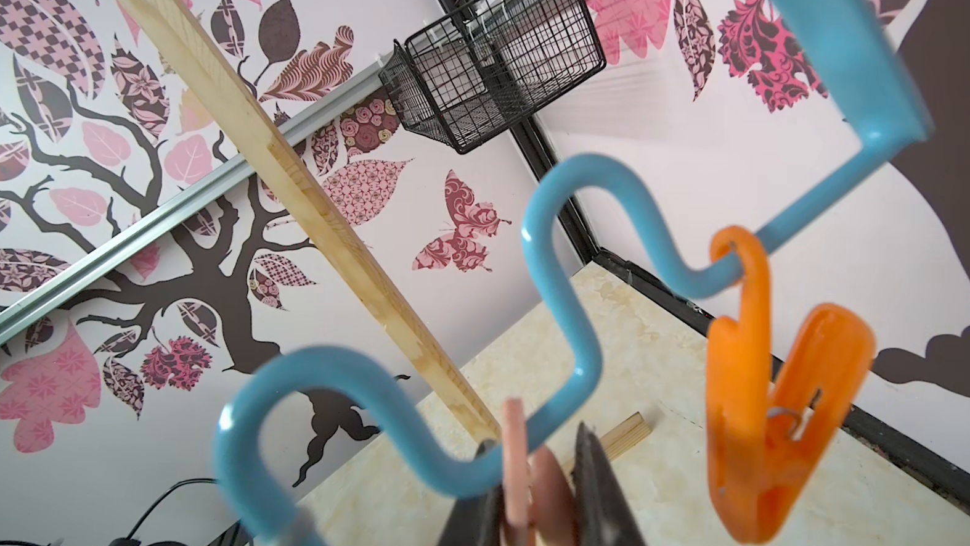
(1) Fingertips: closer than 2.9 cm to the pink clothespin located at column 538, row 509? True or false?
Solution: True.
